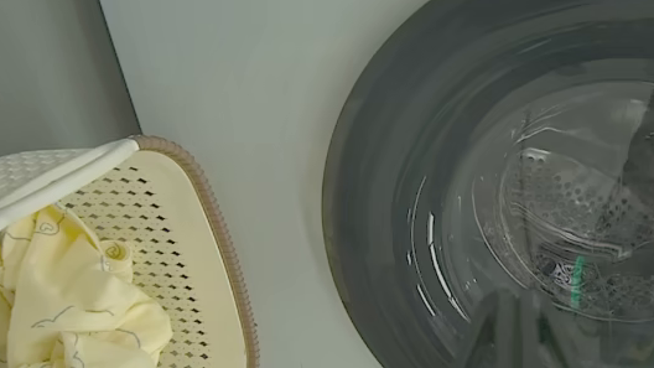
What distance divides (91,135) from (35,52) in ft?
0.265

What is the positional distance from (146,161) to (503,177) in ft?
0.903

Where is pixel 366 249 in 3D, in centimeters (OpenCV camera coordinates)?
(3.3, 5.7, 53.5)

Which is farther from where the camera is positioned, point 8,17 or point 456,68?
point 8,17

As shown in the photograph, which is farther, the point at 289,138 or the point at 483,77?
the point at 289,138

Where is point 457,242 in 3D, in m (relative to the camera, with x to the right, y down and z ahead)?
(0.115, 0.053, 0.544)

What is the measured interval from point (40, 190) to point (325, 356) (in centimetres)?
36.0

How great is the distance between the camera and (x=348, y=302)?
1.825ft

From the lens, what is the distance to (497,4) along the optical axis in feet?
1.310

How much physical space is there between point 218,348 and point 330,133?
0.677 feet

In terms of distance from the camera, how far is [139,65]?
57.4 cm

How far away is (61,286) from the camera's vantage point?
1.706 feet

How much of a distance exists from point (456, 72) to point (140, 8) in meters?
0.259

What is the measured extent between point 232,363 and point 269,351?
14.3 centimetres

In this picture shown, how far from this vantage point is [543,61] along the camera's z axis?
0.426 meters

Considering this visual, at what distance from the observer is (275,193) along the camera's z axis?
581mm

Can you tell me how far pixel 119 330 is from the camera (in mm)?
537

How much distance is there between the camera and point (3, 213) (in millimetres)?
375

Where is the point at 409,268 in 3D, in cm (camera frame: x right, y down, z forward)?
(7.2, 7.6, 54.6)

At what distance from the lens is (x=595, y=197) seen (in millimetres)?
495
